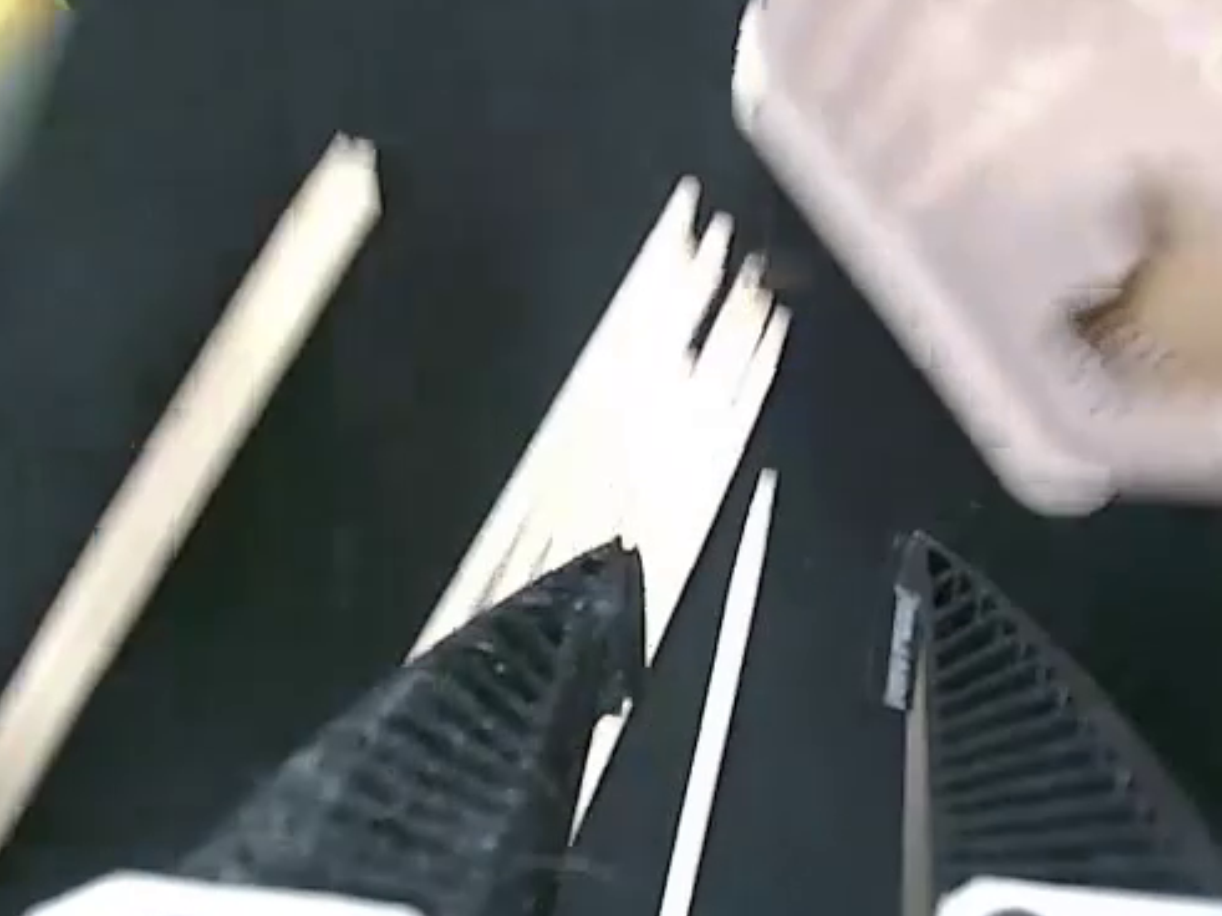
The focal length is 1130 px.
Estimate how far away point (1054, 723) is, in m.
0.100
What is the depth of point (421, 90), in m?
0.274
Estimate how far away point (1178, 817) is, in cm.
8.8
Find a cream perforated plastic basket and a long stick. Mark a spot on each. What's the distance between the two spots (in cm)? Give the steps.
Cream perforated plastic basket: at (1143, 115), depth ≈ 15.6 cm
Long stick: at (329, 215), depth ≈ 27.0 cm
Offset in the image plane ≈ 15.1 cm
Depth offset = 27.0 - 15.6 = 11.4 cm
Distance = √(offset in the image plane² + depth offset²) = √(15.1² + 11.4²) = 18.9 cm
